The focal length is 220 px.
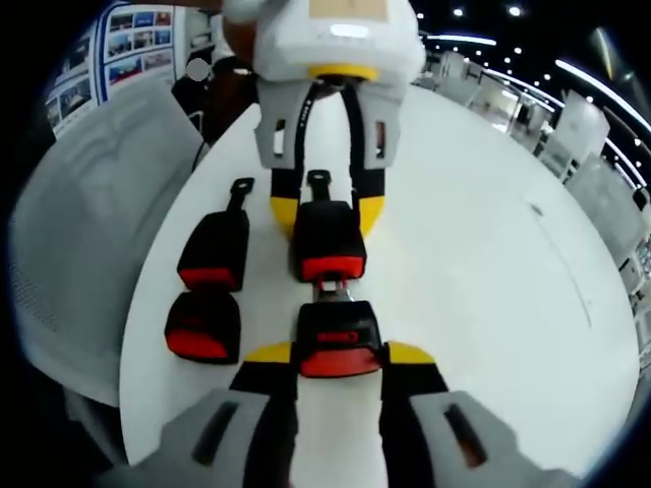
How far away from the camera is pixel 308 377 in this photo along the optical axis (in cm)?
11.5

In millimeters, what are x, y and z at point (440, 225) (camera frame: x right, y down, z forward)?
(122, -27, 219)

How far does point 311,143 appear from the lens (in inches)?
12.72

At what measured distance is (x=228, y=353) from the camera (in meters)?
0.109

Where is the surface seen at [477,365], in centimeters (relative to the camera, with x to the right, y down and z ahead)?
(11.6, 9.3, 12.4)

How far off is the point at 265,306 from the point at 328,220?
8.3 centimetres

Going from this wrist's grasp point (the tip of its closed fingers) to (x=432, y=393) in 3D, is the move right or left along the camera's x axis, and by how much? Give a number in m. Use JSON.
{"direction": "right", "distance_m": 0.031}

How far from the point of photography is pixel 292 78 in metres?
0.091

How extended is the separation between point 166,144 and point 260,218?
0.236 m

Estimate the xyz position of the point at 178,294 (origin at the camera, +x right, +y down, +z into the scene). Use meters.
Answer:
(-0.133, 0.039, 0.148)

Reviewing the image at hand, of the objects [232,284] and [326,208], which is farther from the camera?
[326,208]

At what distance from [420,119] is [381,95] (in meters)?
0.532

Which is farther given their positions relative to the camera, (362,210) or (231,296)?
(362,210)

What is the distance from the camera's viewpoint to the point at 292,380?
7.6cm

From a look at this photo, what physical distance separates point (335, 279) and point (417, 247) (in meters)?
0.093

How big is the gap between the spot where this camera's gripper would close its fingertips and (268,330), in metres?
0.052

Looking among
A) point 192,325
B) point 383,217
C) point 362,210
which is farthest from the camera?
point 383,217

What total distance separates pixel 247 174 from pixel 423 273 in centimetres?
24.2

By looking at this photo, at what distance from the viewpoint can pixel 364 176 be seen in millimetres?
149

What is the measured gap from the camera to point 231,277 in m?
0.140

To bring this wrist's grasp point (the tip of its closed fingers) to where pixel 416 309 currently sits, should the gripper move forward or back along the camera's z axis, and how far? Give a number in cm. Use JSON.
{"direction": "forward", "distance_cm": 3.1}

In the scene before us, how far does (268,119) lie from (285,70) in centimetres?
3.5

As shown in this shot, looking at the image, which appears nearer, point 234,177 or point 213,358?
point 213,358

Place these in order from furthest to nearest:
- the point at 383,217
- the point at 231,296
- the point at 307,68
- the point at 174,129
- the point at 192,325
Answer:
the point at 174,129 → the point at 383,217 → the point at 231,296 → the point at 192,325 → the point at 307,68

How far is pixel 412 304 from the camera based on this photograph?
159mm

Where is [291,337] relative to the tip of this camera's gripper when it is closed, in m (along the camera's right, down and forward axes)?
(-0.032, -0.001, 0.013)

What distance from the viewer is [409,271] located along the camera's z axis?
7.03 inches
